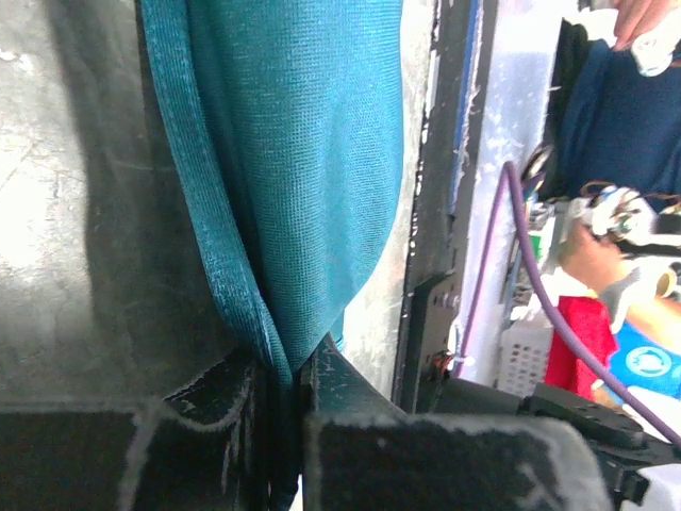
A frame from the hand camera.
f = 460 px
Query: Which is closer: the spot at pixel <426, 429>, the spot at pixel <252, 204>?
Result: The spot at pixel <426, 429>
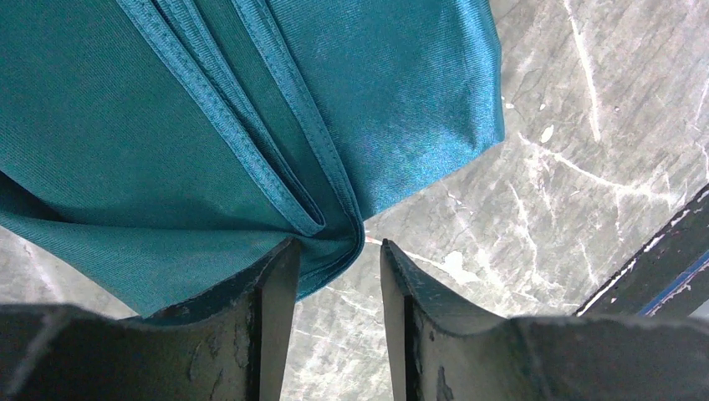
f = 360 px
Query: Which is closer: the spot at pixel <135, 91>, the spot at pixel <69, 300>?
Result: The spot at pixel <135, 91>
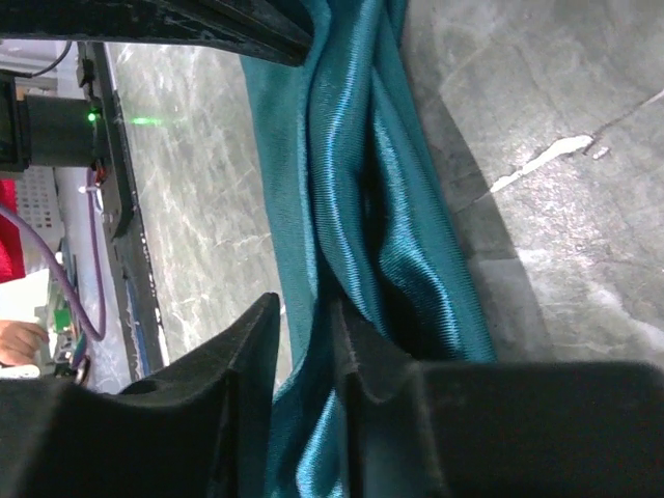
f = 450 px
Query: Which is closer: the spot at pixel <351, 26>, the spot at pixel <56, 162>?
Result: The spot at pixel <351, 26>
